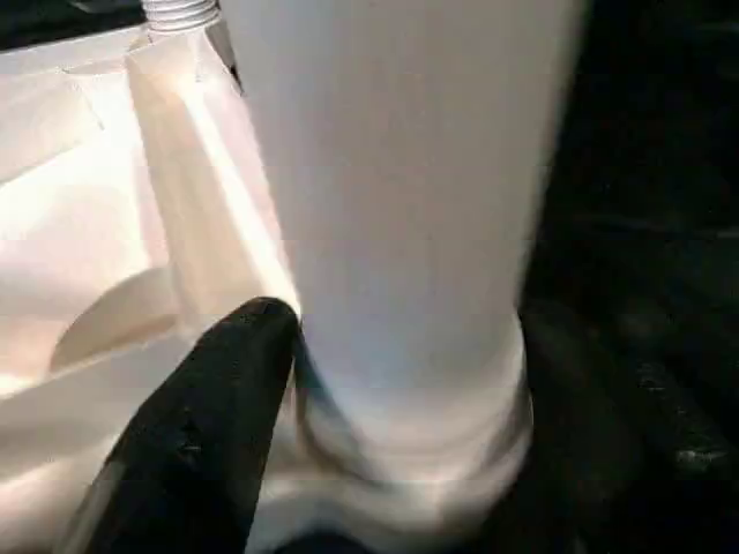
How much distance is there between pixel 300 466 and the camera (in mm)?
95

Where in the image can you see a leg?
[393,207]

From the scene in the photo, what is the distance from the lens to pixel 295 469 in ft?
0.313
